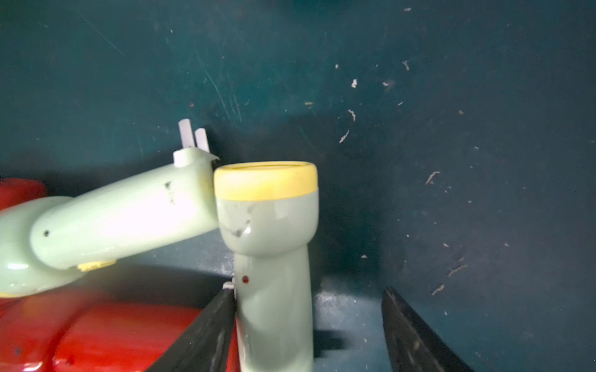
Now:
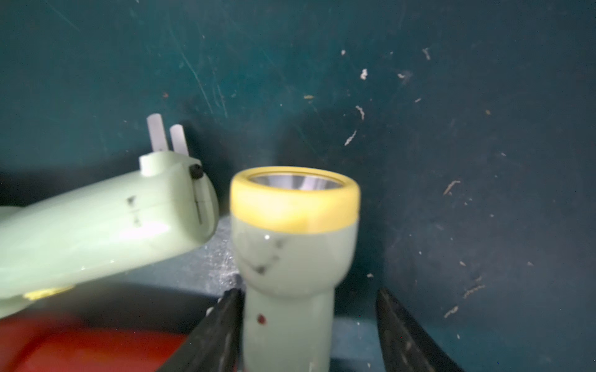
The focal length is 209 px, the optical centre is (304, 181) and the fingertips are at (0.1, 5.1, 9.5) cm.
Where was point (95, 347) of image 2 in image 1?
[128, 317]
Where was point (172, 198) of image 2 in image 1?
[198, 183]
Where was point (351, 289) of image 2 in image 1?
[347, 269]
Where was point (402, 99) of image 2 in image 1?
[386, 103]
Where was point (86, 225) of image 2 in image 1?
[132, 206]
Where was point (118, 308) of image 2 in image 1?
[146, 287]
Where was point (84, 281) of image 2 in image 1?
[124, 256]
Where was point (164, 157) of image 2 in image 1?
[192, 152]
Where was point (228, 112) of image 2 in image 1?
[242, 117]
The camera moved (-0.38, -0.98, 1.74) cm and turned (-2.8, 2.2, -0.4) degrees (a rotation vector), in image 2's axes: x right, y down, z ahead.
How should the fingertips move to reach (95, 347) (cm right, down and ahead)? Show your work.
In image 1: (128, 317)
Lens distortion: small
Without the rotation = (128, 317) rotated by (2.8, -2.2, 0.4) degrees = (119, 306)
Shift in y = 306 - 347 = -41 px
Pixels from centre = 306 - 181 = 125 px
Depth = (focal length * move down - pixels from centre * move ahead) / shift = (209 * (-0.98) - 125 * 1.74) / (-41) = (-204.82 - 217.5) / (-41) = -422.32 / (-41) = 10.3 cm
Right of the camera: about -10.4 cm
Down from the camera: about 7.7 cm
Offset = (right, down, depth) - fingertips = (-10.4, 7.7, 10.3) - (0.1, 5.1, 9.5) = (-10.5, 2.6, 0.8) cm
Is that point where the fingertips would close? no
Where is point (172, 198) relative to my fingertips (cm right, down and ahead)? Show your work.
In image 1: (198, 183)
Lens distortion: small
Without the rotation = (198, 183) rotated by (2.8, -2.2, 0.4) degrees = (188, 172)
Shift in y = 172 - 198 = -26 px
Pixels from centre = 172 - 181 = -9 px
Depth = (focal length * move down - pixels from centre * move ahead) / shift = (209 * (-0.98) - (-9) * 1.74) / (-26) = (-204.82 - (-15.66)) / (-26) = -189.16 / (-26) = 7.3 cm
Right of the camera = (x - centre x) * depth / focal length = (172 - 304) * 7.3 / 209 = -4.6 cm
Down from the camera = (y - centre y) * depth / focal length = (198 - 181) * 7.3 / 209 = 0.6 cm
Offset = (right, down, depth) - fingertips = (-4.6, 0.6, 7.3) - (0.1, 5.1, 9.5) = (-4.7, -4.5, -2.2) cm
Is that point where the fingertips would close? no
